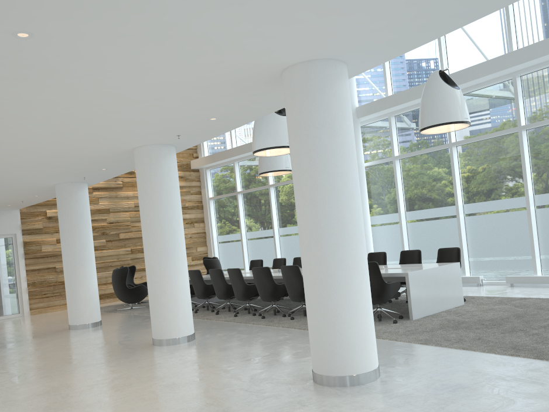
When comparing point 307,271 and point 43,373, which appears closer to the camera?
point 307,271

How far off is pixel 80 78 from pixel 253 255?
42.4 ft

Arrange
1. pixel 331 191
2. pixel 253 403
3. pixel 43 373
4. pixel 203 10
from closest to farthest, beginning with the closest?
pixel 203 10 < pixel 253 403 < pixel 331 191 < pixel 43 373

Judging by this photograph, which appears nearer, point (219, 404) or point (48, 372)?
point (219, 404)

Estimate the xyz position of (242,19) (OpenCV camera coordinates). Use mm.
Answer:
(-236, -1384, 3957)

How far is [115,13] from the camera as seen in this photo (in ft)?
11.9

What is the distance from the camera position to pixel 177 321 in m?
7.90

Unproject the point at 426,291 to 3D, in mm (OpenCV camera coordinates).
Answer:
(2397, 1347, 8125)

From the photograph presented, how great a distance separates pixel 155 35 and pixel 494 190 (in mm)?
9101

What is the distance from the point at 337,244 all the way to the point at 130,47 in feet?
8.11

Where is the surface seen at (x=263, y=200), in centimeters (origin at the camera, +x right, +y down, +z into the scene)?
(-34, -18, 1696)

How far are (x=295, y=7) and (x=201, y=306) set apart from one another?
28.3 feet

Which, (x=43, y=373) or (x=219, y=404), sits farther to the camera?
(x=43, y=373)

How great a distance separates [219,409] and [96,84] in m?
3.25

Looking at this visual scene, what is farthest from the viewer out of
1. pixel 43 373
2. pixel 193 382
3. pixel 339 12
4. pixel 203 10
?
pixel 43 373

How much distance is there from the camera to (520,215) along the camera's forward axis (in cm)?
1072

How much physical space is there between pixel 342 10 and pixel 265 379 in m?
3.60

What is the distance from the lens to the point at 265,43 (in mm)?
4475

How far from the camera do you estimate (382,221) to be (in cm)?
1353

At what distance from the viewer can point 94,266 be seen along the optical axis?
11.1 meters

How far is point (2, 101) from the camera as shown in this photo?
17.2 ft

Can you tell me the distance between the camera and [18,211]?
592 inches

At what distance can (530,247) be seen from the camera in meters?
10.6
